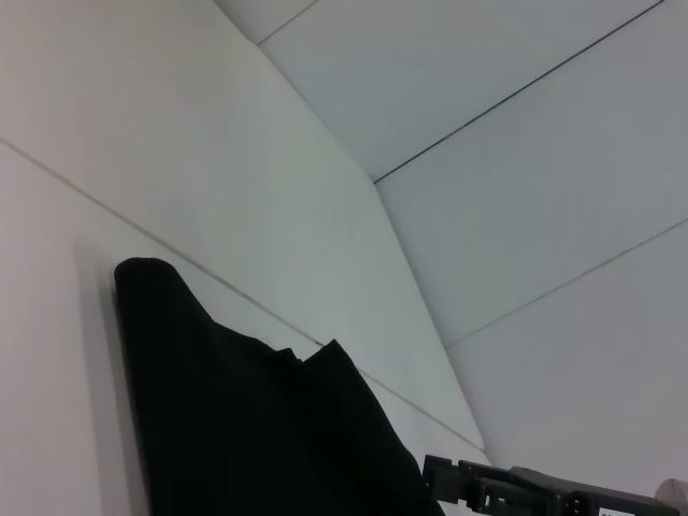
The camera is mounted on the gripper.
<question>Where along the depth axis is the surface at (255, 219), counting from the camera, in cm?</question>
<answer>About 61.8 centimeters from the camera.</answer>
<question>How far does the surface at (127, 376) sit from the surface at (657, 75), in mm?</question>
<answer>Close to 1032 millimeters.</answer>
